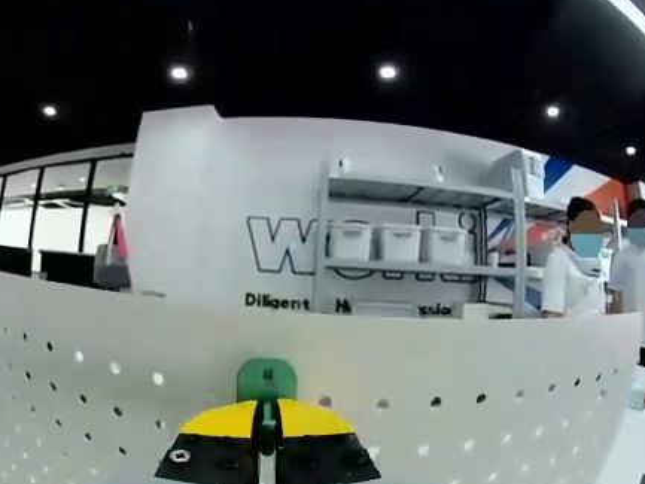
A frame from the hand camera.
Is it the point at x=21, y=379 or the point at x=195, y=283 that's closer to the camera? the point at x=21, y=379
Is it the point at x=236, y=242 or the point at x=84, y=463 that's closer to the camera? the point at x=84, y=463
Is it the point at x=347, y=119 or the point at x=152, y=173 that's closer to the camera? the point at x=152, y=173
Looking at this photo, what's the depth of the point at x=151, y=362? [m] ~0.12 meters
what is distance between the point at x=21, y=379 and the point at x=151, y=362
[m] ~0.11 meters
